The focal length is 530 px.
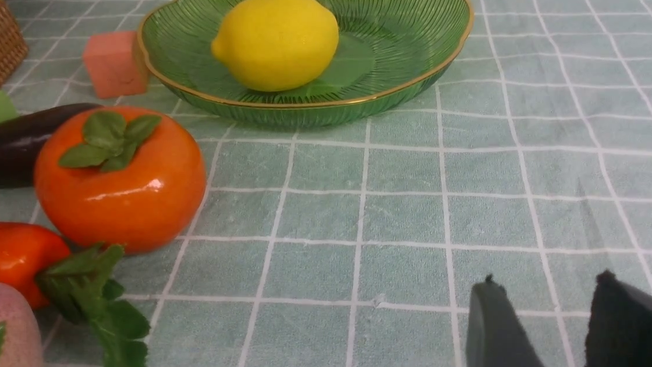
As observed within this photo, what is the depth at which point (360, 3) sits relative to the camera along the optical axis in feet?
1.572

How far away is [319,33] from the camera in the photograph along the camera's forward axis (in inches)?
14.86

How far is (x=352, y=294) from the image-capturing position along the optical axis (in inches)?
10.51

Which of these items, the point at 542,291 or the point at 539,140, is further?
the point at 539,140

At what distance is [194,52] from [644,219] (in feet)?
1.124

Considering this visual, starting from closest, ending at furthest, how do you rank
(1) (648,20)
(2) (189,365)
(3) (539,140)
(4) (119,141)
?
(2) (189,365)
(4) (119,141)
(3) (539,140)
(1) (648,20)

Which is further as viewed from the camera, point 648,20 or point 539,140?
point 648,20

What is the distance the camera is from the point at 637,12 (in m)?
0.471

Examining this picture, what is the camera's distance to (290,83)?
1.285 feet

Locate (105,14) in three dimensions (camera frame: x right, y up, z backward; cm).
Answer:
(-21.5, 16.5, -53.0)

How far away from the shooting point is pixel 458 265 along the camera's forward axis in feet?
0.906

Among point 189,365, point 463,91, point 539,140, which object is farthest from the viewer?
point 463,91

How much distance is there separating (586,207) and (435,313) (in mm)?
117

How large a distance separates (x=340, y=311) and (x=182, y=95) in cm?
19.0

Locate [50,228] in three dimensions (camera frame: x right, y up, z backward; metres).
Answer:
(-0.159, -0.026, -0.311)

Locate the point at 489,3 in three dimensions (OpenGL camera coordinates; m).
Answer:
(0.155, 0.170, -0.502)

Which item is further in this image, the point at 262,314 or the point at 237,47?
the point at 237,47

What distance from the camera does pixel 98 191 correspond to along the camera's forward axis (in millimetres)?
256

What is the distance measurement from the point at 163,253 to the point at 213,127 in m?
0.113

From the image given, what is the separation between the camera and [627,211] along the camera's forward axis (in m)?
0.295

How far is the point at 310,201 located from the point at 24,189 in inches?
7.06

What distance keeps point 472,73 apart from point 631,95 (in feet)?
0.372

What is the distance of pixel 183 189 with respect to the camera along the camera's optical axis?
10.72 inches
